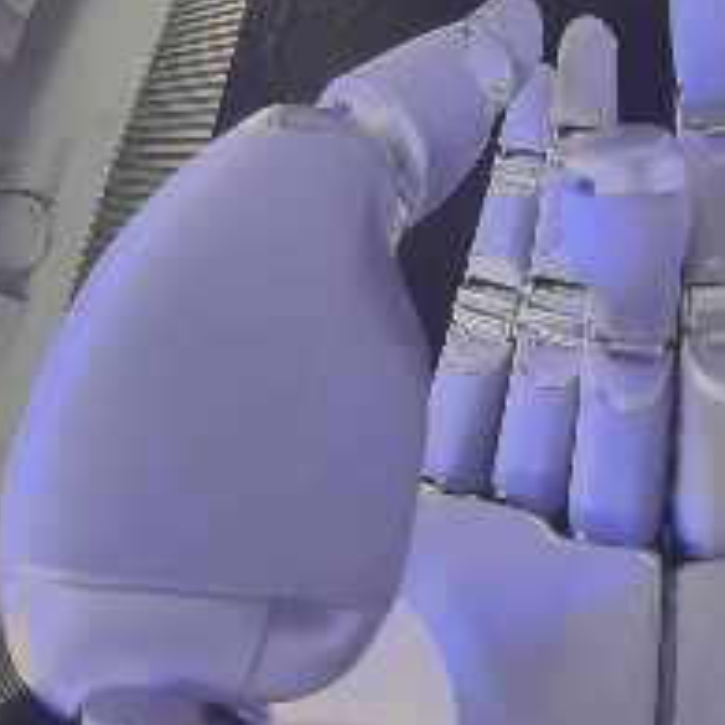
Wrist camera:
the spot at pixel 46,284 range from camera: 4.3 feet.
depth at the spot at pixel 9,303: 4.4 feet.
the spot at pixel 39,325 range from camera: 4.2 feet.
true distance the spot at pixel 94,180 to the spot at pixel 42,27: 2.3 feet.
